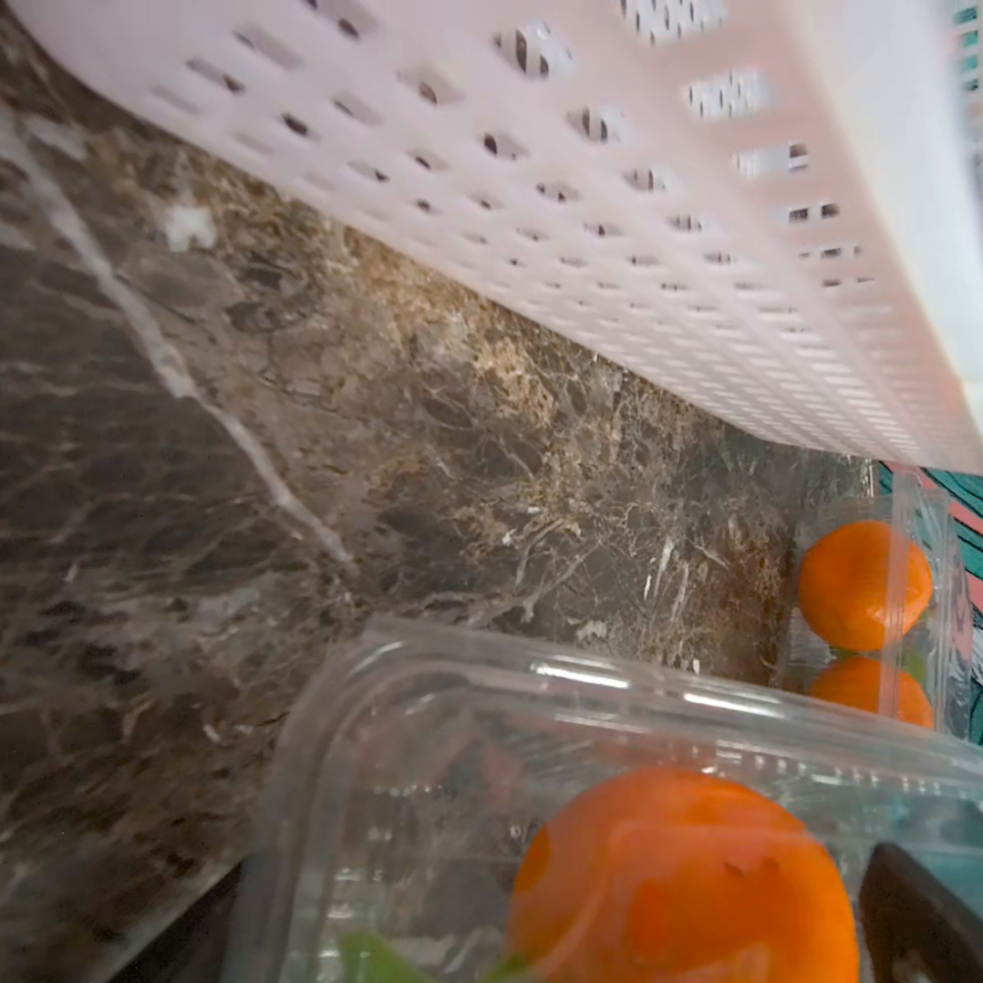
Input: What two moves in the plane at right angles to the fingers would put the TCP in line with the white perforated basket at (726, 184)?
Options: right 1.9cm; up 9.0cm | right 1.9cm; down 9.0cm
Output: right 1.9cm; up 9.0cm
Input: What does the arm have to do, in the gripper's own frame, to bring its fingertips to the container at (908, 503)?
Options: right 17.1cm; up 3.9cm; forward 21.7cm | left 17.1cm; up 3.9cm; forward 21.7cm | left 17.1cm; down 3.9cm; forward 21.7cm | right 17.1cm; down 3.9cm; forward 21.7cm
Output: right 17.1cm; down 3.9cm; forward 21.7cm
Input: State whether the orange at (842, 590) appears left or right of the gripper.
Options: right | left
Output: right
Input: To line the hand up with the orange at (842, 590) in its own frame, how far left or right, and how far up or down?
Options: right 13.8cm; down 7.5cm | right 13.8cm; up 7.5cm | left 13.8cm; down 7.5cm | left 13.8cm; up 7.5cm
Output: right 13.8cm; down 7.5cm
